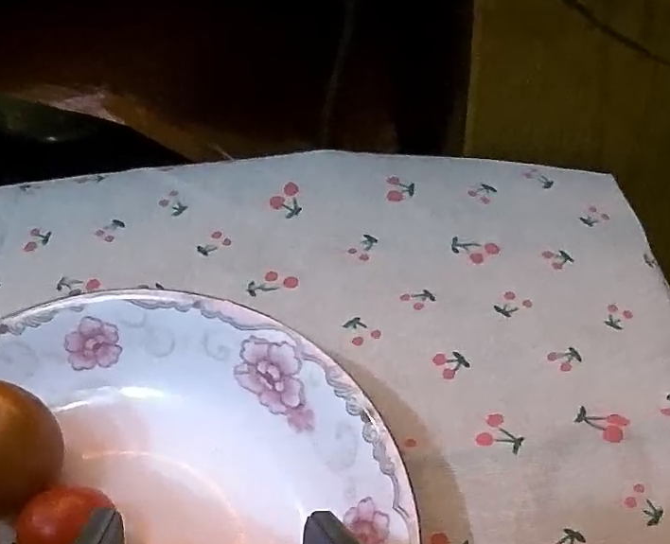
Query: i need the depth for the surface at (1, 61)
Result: Depth: 0.339m.
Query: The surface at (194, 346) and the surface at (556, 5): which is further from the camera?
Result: The surface at (556, 5) sits farther back.
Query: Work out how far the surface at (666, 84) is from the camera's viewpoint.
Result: It's 0.271m away.
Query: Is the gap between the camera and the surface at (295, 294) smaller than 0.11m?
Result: No.
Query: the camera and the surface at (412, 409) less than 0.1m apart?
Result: No.
